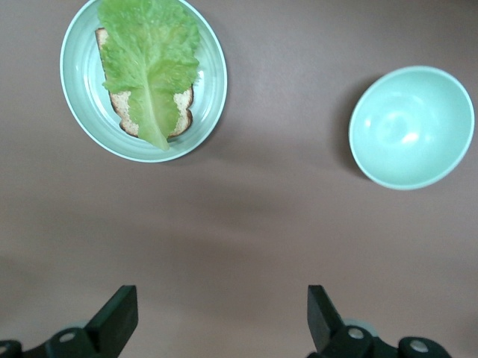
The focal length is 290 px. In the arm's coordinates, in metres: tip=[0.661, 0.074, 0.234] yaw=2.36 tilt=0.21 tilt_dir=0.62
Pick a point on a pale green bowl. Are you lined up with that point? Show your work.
Pale green bowl: pixel (412, 122)
Where the gripper would land: (239, 176)
Error right in the picture ≈ 0.216 m
Error up in the picture ≈ 0.071 m
Picture right, in the arm's axes = (cos(yaw), sin(yaw)) = (cos(2.36), sin(2.36)) = (-0.710, 0.704)
Picture up, in the arm's axes = (-sin(yaw), cos(yaw)) = (-0.704, -0.710)
Move = error right · picture right + error up · picture up = 0.216 · (-0.710, 0.704) + 0.071 · (-0.704, -0.710) = (-0.203, 0.102) m
Goal = tip + move = (0.661, 0.074) + (-0.203, 0.102) = (0.458, 0.176) m
Distance to move = √((-0.203)² + 0.102²) = 0.227 m
Lined up (within 0.02 m)? 0.227 ≥ 0.02, so no
